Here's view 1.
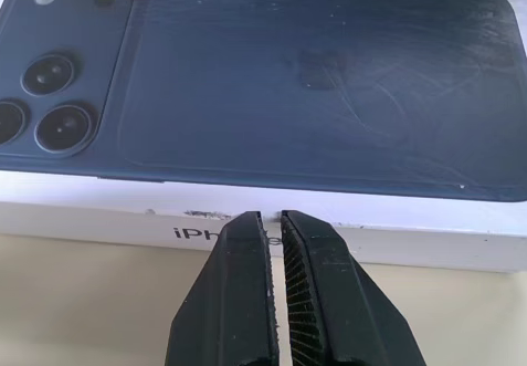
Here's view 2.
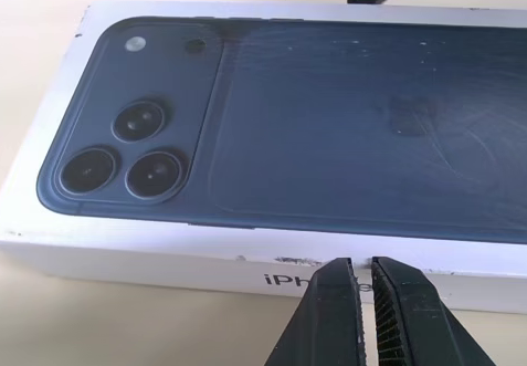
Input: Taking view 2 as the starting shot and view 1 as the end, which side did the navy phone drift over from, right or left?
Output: right
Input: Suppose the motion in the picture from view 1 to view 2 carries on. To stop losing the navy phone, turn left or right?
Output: right
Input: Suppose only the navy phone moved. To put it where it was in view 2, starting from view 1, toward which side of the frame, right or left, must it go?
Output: right
